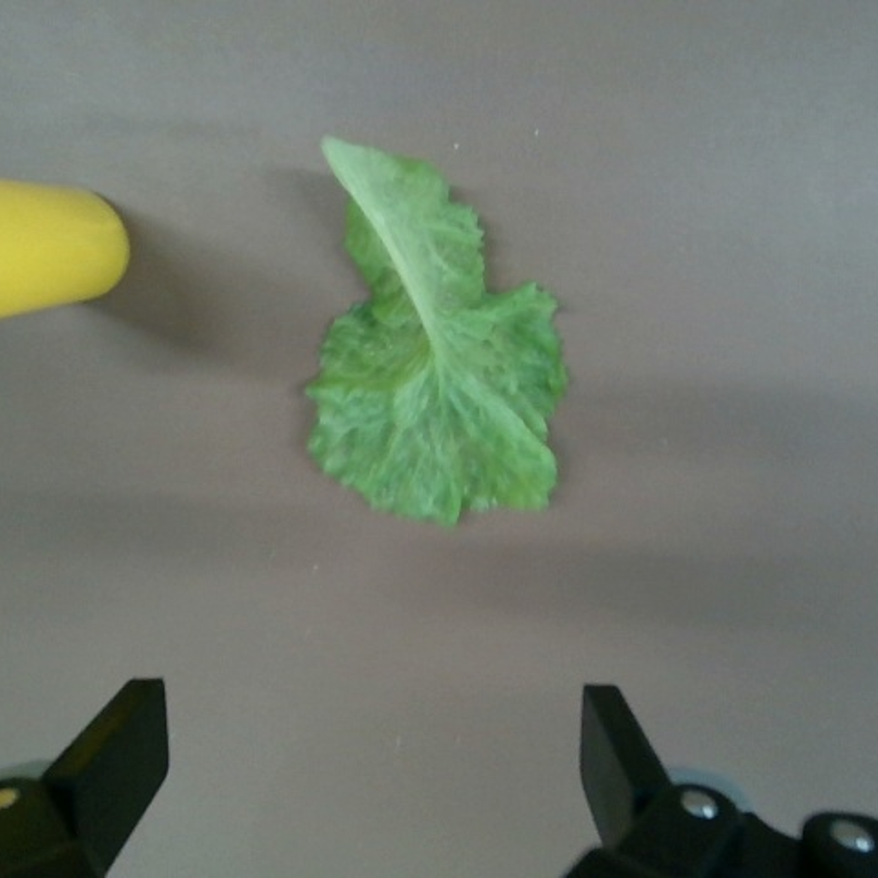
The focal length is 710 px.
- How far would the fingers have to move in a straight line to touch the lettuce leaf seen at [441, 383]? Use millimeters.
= 162
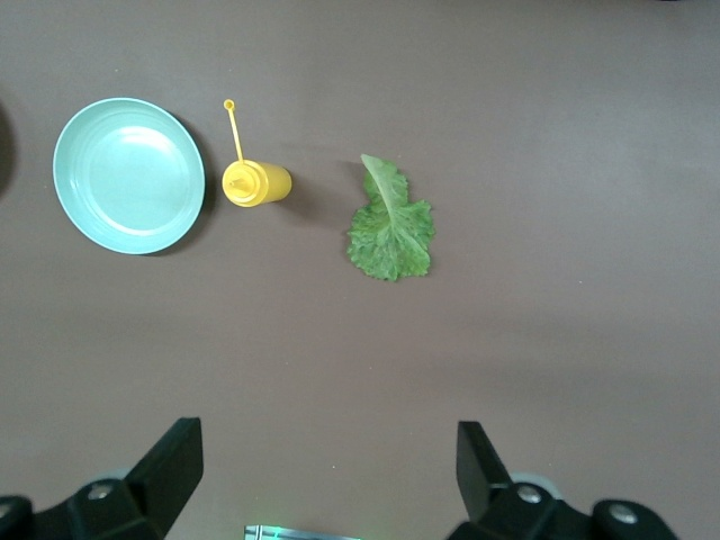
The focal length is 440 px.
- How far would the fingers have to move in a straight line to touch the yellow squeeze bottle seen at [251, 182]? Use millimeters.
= 323
